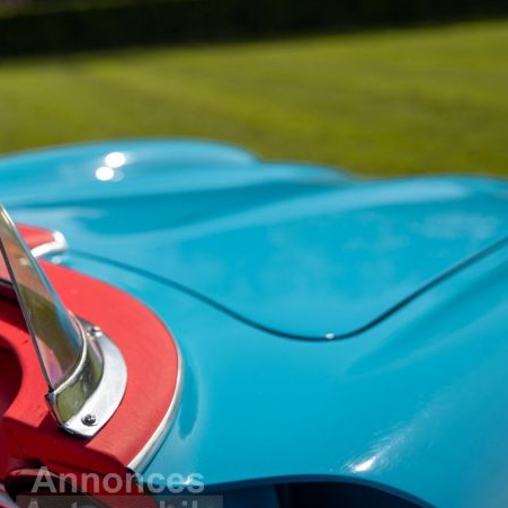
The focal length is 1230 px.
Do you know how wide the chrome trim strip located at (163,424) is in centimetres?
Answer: 0.9 cm
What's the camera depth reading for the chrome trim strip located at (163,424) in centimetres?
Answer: 100.8 cm
